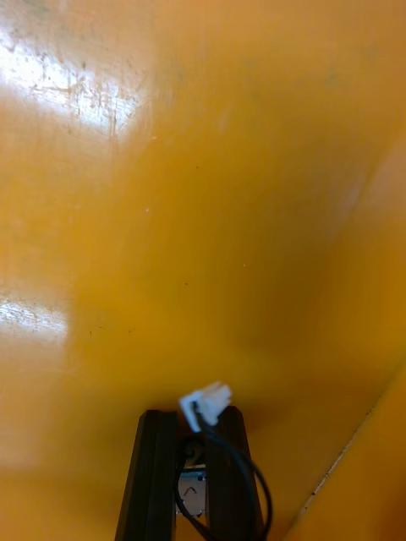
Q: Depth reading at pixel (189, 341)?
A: 91 millimetres
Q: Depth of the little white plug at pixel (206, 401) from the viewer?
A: 97 millimetres
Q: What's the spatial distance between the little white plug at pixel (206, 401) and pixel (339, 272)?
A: 52 millimetres
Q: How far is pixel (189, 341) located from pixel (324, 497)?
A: 83 millimetres
